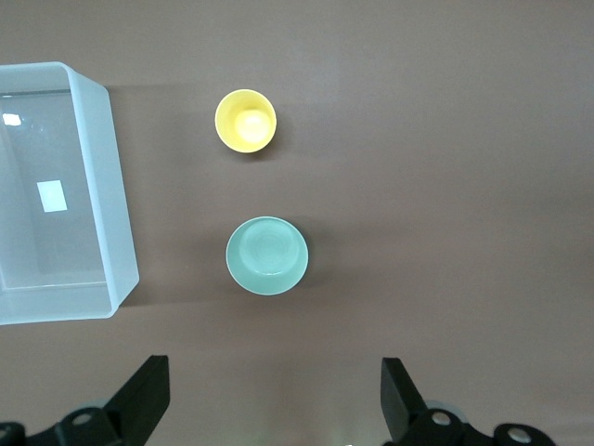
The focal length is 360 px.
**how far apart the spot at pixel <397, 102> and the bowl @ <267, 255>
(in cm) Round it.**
Best guess: 30 centimetres.

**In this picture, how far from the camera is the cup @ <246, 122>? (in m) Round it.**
Somewhere near 0.53 metres.

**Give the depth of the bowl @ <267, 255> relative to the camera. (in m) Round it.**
The depth is 0.58 metres.

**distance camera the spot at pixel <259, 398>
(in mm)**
It's 632 millimetres away.

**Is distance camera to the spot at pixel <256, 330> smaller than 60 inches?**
yes

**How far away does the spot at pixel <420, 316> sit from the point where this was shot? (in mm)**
About 601 millimetres.

